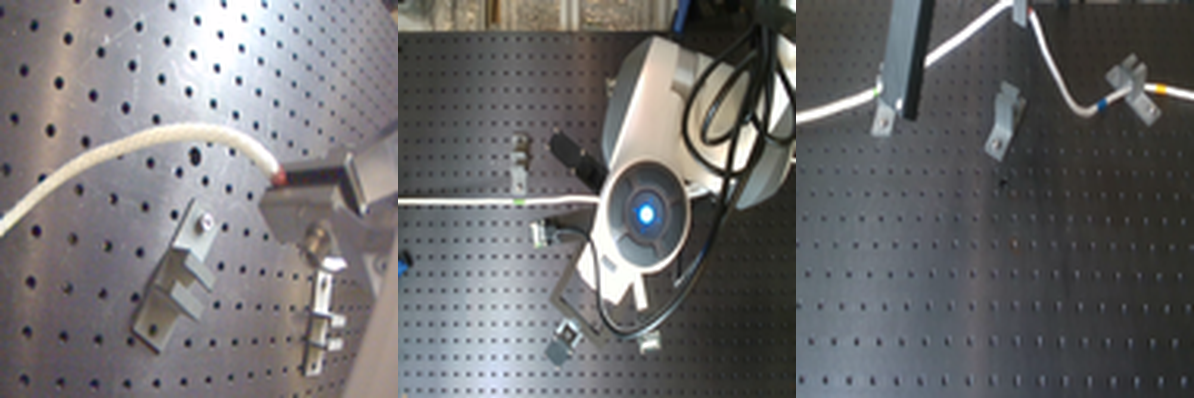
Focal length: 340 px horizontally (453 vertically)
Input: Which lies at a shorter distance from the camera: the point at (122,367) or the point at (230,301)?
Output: The point at (122,367).
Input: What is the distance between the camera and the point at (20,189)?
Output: 19.3 centimetres.
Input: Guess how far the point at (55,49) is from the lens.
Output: 20.5 centimetres.
